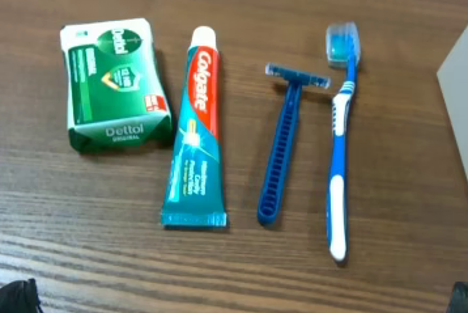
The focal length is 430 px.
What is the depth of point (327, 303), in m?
0.211
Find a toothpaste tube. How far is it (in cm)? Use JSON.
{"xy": [194, 207], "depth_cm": 22.5}
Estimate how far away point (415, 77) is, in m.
0.319
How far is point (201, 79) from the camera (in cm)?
26.5
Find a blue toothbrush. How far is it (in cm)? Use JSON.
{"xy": [341, 33], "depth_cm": 32.3}
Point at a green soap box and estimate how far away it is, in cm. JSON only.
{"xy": [118, 105], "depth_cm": 23.6}
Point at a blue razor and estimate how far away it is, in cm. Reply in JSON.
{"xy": [301, 79], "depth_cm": 28.5}
